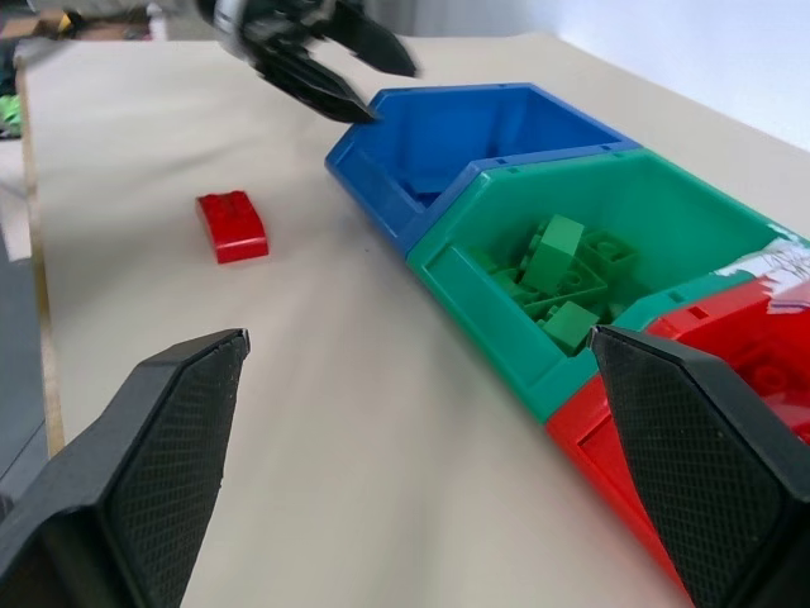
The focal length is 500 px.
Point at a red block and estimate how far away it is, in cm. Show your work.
Location: (233, 224)
Edge pixels: (209, 235), (259, 216)
Size in the image = sqrt((259 - 209)**2 + (235 - 216)**2) = 53 px
Real size ~ 3.2 cm
Depth = focal length * real size / size in the image = 500 * 3.2 / 53 = 30.2 cm
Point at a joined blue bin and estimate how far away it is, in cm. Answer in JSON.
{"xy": [475, 134], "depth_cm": 39.1}
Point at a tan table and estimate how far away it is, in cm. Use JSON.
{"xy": [315, 417], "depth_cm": 23.1}
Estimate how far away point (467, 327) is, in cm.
25.3
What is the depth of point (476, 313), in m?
0.251
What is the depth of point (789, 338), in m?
0.239
